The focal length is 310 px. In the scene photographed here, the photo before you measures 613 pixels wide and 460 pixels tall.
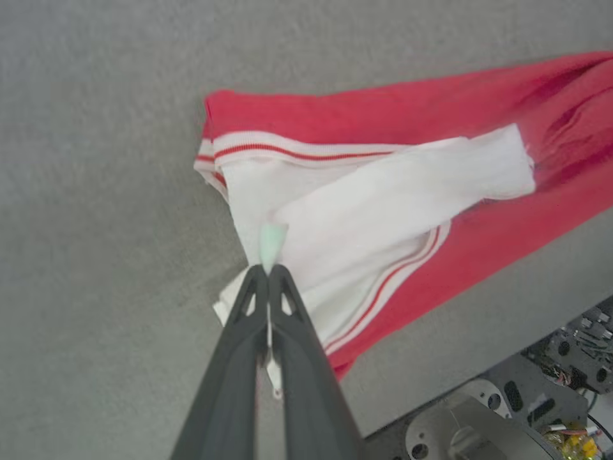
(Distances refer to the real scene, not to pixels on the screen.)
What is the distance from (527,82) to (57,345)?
1.263 feet

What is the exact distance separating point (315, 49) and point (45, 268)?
250 millimetres

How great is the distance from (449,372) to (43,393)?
1.020 ft

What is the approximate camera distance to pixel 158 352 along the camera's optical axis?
0.716ft

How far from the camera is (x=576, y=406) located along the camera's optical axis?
1.699ft

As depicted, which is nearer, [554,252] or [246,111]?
[246,111]

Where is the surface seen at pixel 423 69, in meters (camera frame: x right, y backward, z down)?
(0.086, -0.239, -0.120)

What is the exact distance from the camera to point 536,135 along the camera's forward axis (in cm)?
23.9

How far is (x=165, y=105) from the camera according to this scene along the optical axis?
212 millimetres

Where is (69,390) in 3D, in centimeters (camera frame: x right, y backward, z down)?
(-17.1, -20.9, 11.7)

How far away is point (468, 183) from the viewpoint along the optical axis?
226mm

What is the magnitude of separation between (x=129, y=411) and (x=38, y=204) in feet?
0.538

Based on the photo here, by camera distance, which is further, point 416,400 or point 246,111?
point 416,400

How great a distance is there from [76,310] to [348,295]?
19.2 cm

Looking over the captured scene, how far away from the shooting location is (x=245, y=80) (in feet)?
0.722

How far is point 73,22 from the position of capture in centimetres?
20.6

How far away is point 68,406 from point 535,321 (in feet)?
1.227

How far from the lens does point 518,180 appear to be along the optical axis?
9.34 inches

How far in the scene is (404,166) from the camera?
0.705 ft

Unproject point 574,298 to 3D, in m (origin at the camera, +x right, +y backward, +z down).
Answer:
(0.228, -0.285, 0.059)
